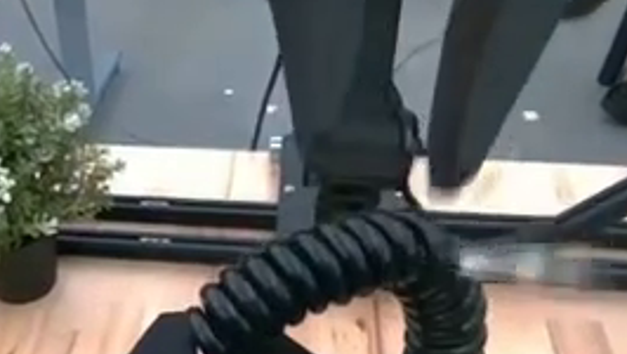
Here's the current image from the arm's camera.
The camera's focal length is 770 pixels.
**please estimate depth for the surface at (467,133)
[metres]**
Roughly 0.137 m.

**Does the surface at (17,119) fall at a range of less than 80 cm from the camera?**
yes

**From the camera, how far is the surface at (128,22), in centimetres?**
Approximately 306.9 cm.

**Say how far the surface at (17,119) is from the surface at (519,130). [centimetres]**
Somewhere around 217.9 cm.

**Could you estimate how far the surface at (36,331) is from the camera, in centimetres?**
Estimated at 63.0 cm.

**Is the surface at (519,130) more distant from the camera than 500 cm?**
no

